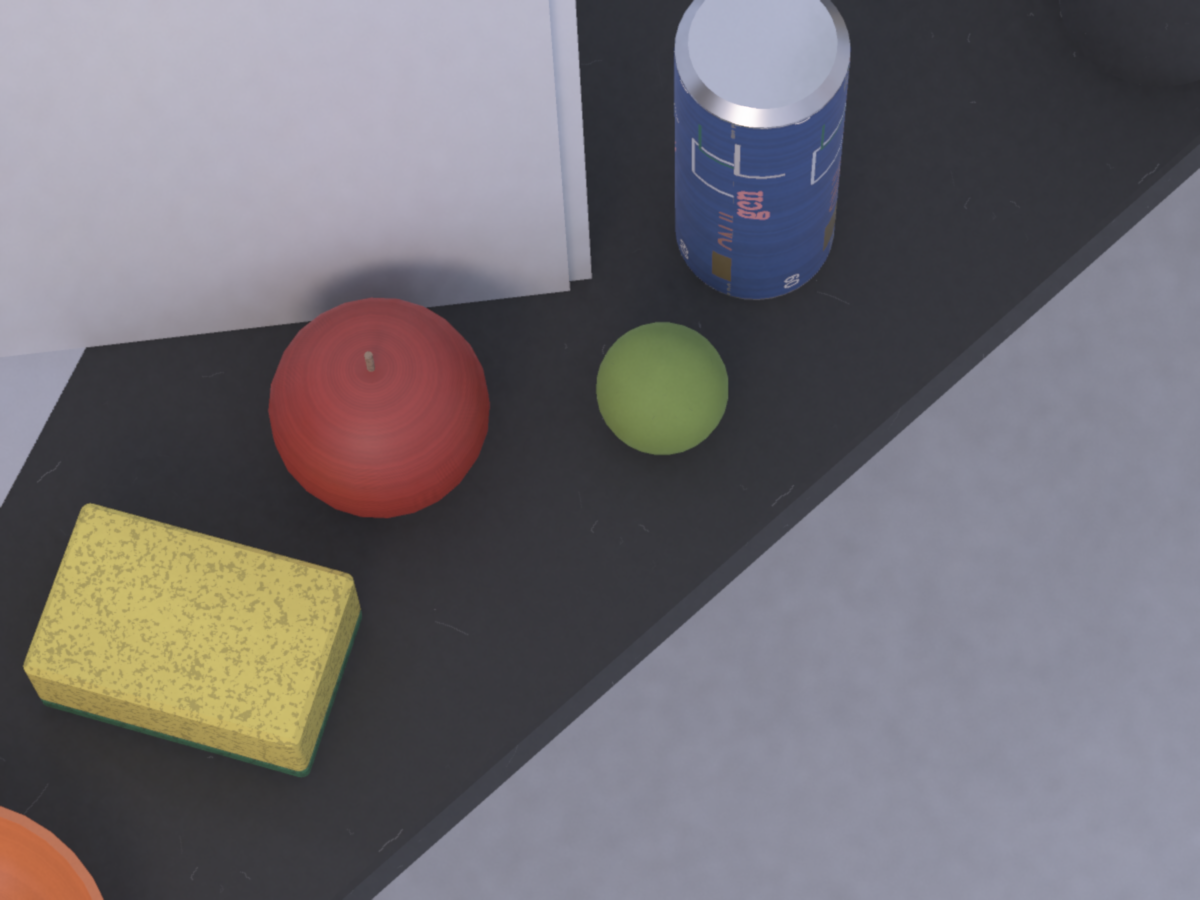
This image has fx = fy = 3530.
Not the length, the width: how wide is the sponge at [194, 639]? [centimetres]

About 6.6 centimeters, judging by the image.

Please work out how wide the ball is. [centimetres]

It's about 4.2 centimeters across.

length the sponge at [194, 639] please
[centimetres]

It's about 9.5 centimeters long.

